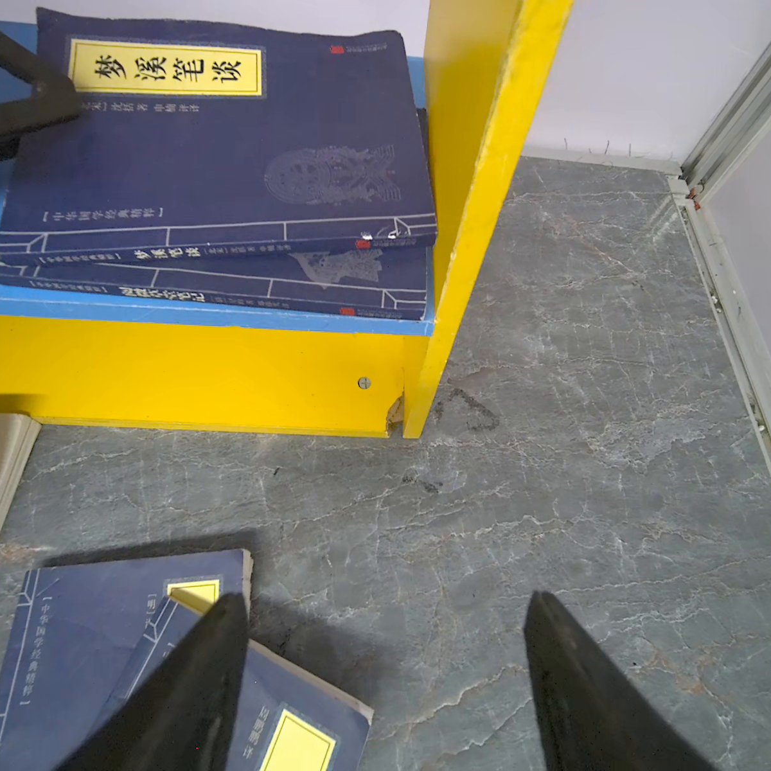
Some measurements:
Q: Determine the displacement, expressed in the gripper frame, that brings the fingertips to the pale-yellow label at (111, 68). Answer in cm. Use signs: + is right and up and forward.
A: (-13.5, 11.9, 18.8)
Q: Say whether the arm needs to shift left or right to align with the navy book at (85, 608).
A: left
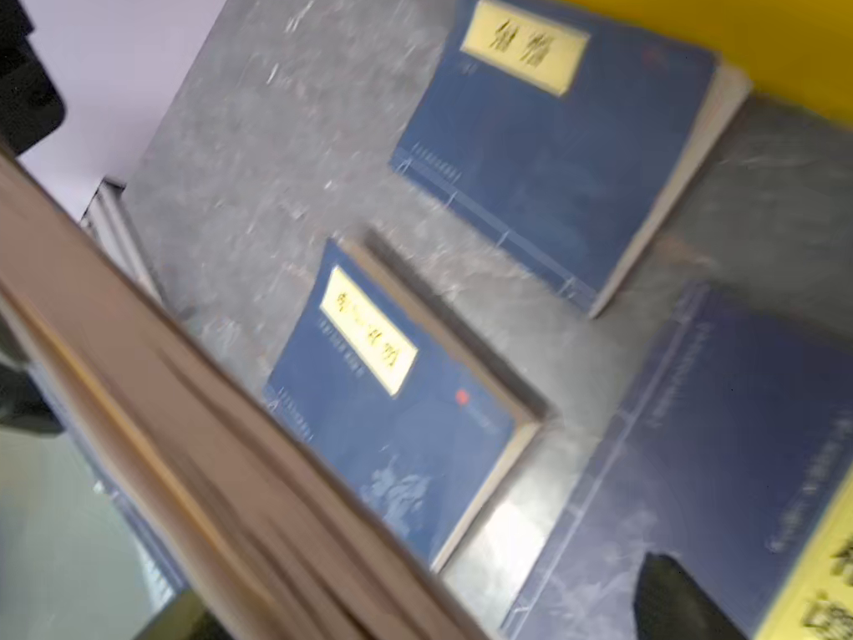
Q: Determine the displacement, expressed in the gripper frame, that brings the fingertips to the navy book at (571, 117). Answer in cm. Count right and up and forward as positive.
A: (7.3, 2.1, 25.1)
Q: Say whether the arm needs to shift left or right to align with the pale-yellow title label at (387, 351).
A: left
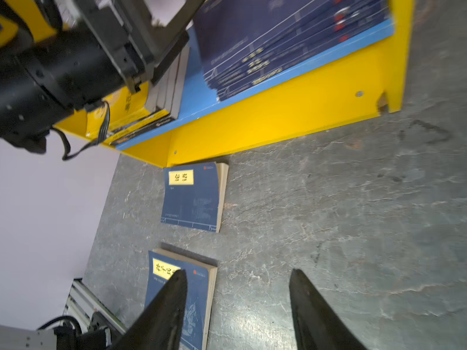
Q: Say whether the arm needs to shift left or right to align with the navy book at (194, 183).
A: left
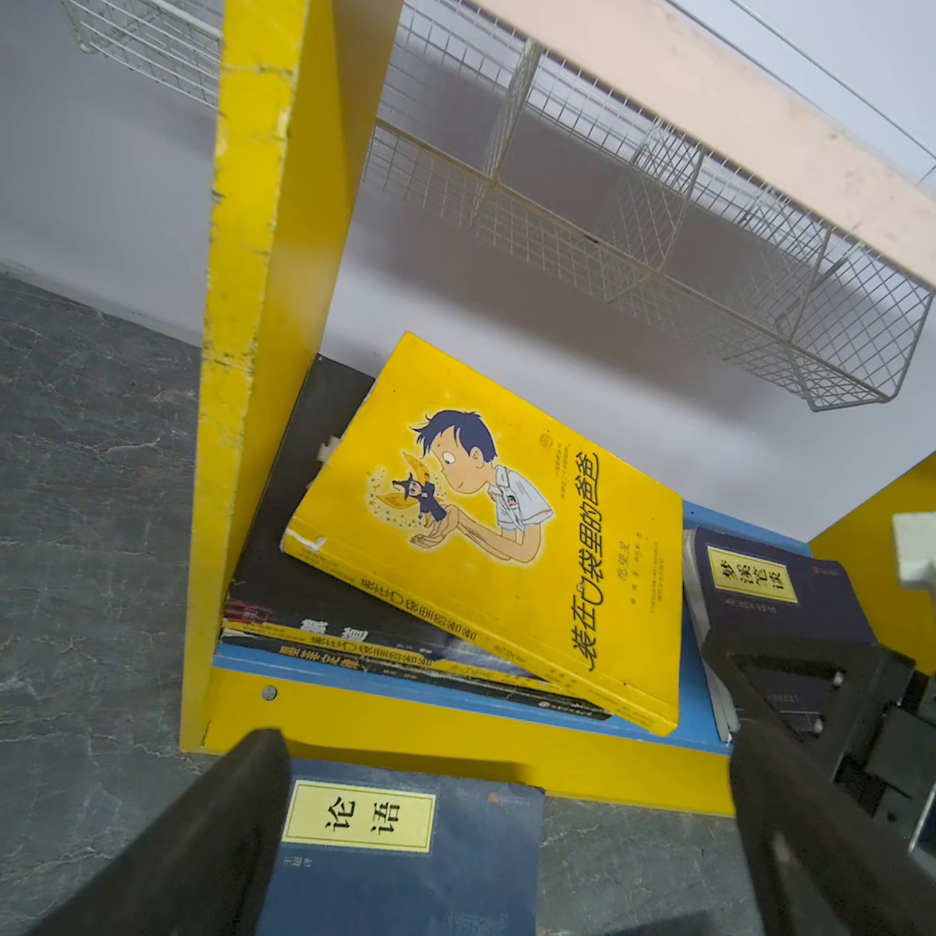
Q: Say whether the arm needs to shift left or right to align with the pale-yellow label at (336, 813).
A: left
